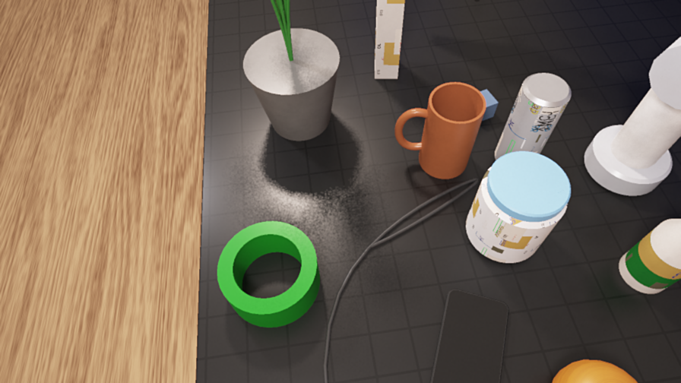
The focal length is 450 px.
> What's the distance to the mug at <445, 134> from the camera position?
53.4 centimeters
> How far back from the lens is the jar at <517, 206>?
45.2 centimeters
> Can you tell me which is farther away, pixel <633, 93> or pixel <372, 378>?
pixel <633, 93>
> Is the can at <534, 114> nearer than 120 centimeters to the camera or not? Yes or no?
yes
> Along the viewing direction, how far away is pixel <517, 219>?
46.1 centimeters
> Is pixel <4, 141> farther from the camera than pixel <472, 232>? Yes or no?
yes
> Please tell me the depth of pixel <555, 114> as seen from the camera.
50.8 centimeters
